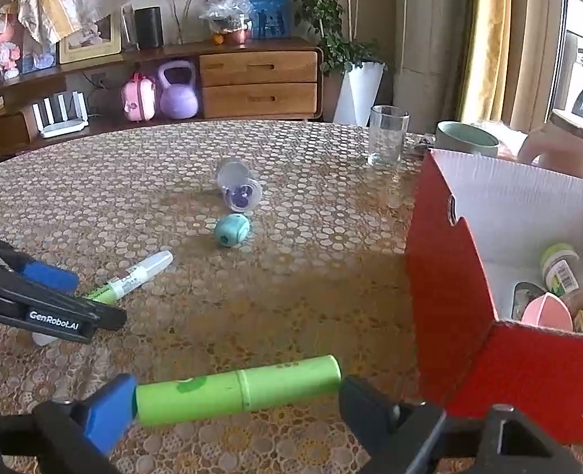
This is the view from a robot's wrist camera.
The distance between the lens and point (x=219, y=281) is 33.7 centimetres.
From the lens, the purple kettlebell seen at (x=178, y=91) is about 159.4 centimetres away.
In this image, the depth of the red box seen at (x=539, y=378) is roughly 16.7 centimetres.
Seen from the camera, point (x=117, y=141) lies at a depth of 61.9 centimetres.
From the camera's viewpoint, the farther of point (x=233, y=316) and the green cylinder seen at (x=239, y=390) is point (x=233, y=316).
